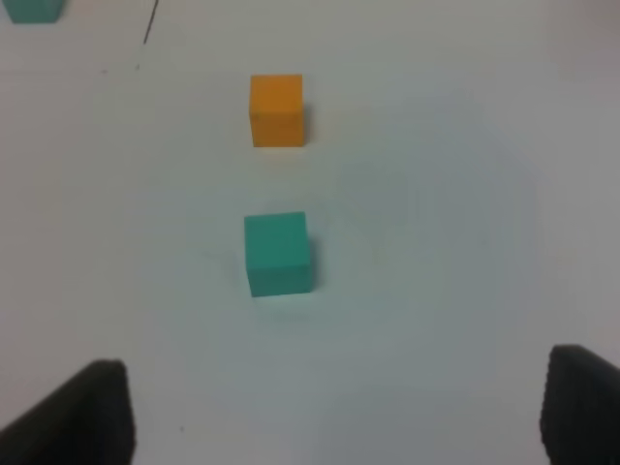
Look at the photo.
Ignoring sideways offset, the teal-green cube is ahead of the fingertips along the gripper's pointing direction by 237 mm.
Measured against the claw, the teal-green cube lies left.
